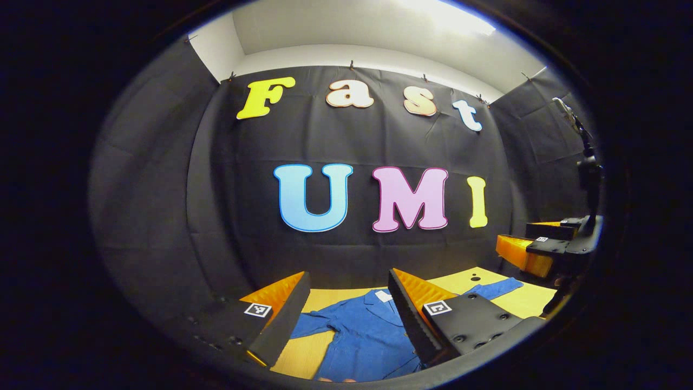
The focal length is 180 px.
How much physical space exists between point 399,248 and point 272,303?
29.09 inches

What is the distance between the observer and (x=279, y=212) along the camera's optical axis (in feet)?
2.31

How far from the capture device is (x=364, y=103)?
2.534ft

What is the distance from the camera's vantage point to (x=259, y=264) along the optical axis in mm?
717

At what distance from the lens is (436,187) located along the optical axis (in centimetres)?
74.1

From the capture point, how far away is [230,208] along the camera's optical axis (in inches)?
26.94

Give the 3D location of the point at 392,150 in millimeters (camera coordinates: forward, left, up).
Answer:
(755, -215, 253)

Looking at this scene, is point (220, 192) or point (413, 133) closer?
point (220, 192)

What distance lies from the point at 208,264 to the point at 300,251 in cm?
48.6

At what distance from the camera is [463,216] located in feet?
2.42

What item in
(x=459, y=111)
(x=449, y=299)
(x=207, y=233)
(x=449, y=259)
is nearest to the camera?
(x=449, y=299)

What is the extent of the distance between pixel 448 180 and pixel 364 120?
0.54 m

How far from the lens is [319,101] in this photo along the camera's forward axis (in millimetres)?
756

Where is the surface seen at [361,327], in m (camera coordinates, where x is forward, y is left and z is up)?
(0.412, -0.052, -0.476)

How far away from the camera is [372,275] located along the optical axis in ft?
2.39

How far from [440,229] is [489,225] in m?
0.38

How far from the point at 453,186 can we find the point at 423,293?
835mm

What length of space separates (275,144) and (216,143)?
1.127 feet

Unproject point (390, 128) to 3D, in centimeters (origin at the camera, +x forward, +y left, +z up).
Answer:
(76.5, -21.7, 39.4)

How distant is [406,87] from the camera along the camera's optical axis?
0.82m

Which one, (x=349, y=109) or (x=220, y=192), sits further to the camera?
(x=349, y=109)

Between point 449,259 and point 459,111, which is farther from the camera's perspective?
point 459,111

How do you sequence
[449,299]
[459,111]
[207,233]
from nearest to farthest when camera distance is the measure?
[449,299] < [207,233] < [459,111]
